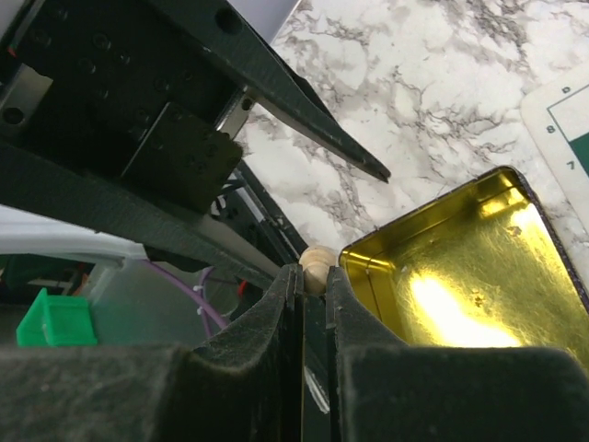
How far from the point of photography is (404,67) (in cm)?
43.3

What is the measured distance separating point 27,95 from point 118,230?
52mm

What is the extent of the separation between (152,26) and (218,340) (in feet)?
0.388

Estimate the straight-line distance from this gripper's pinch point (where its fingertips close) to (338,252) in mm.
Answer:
291

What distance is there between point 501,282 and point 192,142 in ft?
0.861

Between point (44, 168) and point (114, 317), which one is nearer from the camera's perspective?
point (44, 168)

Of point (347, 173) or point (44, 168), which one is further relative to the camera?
point (347, 173)

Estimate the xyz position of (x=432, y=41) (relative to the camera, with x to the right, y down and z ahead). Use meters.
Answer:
(0.148, -0.192, 0.416)

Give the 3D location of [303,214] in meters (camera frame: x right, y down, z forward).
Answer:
(0.012, -0.008, 0.488)

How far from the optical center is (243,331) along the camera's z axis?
8.6cm

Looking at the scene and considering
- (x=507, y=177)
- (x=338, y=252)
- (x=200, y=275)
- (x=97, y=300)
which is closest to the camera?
(x=507, y=177)

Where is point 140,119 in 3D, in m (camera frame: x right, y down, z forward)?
(-0.059, -0.039, 0.159)

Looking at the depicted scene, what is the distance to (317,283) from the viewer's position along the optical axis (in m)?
0.122

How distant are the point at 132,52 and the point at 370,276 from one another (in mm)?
283

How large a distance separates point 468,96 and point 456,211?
123mm

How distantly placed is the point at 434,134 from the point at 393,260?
0.432 feet

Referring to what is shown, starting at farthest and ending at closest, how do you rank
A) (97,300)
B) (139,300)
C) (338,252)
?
1. (97,300)
2. (139,300)
3. (338,252)

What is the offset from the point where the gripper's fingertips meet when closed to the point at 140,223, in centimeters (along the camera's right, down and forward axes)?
(-6.4, -1.9, 0.2)

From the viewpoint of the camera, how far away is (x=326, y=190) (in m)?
0.471

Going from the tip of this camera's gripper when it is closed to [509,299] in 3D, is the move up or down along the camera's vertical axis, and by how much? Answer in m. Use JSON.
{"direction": "down", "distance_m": 0.043}

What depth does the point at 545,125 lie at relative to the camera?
1.035 ft

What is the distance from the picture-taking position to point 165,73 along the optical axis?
0.512 ft

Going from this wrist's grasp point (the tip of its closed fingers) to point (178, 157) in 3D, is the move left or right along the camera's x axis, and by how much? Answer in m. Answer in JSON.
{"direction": "left", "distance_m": 0.057}

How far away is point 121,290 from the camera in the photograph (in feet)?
2.476

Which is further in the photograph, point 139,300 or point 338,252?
point 139,300

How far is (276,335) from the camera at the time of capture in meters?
0.084

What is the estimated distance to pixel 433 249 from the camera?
35.5 centimetres
